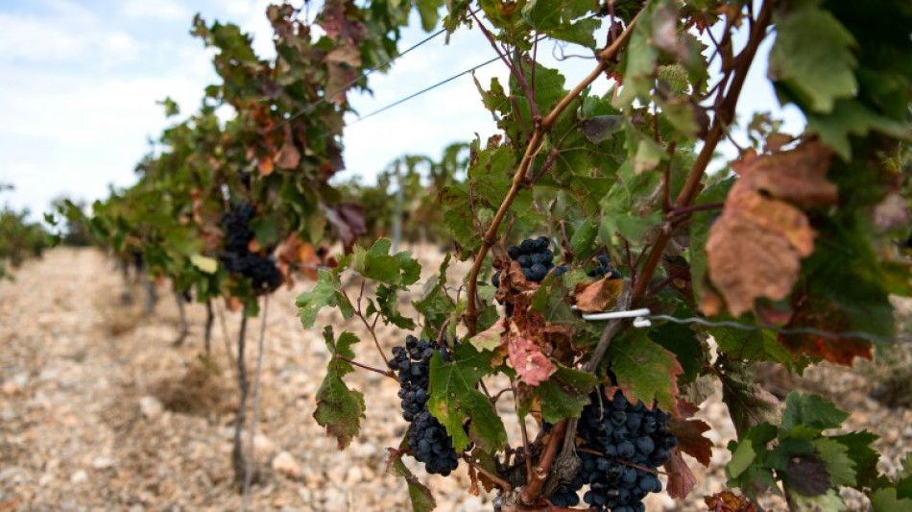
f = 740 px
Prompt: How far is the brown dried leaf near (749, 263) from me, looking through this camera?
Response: The depth is 53.1 cm.

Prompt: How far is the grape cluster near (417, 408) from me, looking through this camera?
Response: The depth is 84.0 cm.

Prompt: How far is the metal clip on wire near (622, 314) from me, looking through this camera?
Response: The depth is 69.8 cm.

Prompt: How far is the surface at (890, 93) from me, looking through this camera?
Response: The depth is 51.6 cm.

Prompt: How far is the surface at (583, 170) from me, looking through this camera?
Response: The depth is 82.5 cm.

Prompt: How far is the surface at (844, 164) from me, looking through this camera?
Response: The depth is 54.9 cm.

